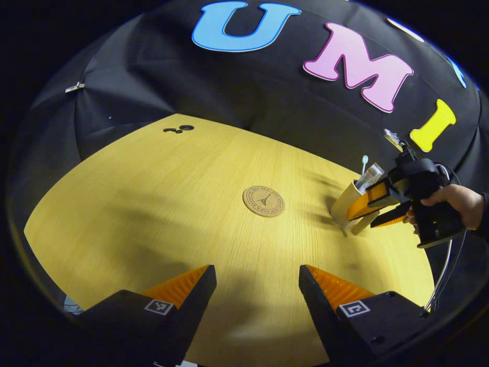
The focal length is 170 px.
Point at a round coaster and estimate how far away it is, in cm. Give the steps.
Location: (263, 201)
Edges: (243, 194), (283, 207)
Span in the image = sqrt((283 - 243)**2 + (207 - 194)**2) = 42 px
Physical span ~ 9.0 cm
Distance = focal length * physical span / span in the image = 170 * 9.0 / 42 = 36.4 cm
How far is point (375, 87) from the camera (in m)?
0.35
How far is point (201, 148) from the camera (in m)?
0.44
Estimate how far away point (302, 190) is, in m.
0.43
